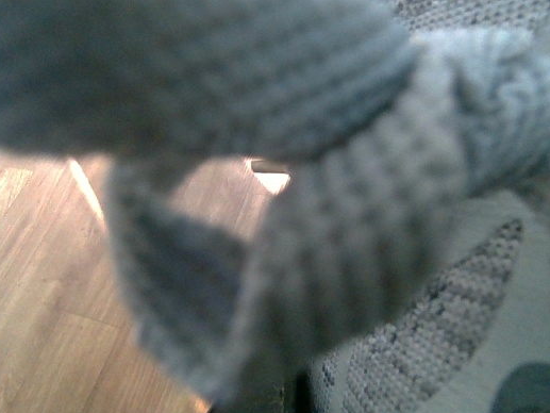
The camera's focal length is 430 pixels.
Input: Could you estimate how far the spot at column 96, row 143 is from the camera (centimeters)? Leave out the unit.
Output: 5.0
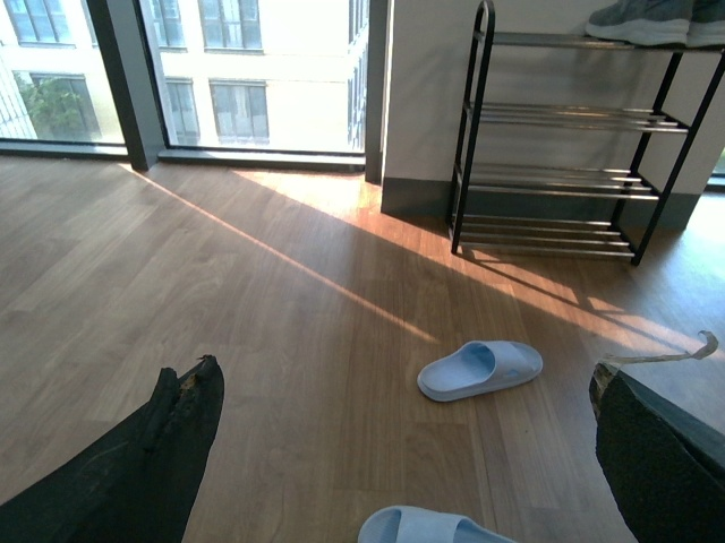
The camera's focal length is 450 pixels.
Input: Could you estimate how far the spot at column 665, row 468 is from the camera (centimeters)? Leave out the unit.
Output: 7.7
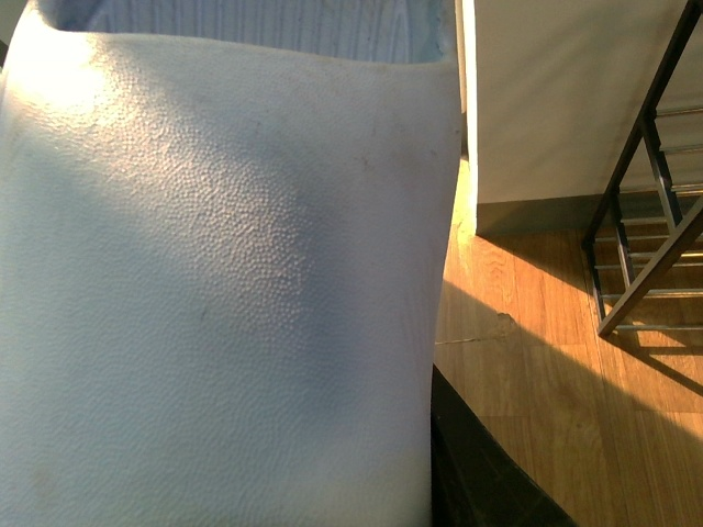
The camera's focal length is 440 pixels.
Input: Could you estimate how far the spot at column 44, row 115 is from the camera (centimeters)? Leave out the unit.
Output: 6.6
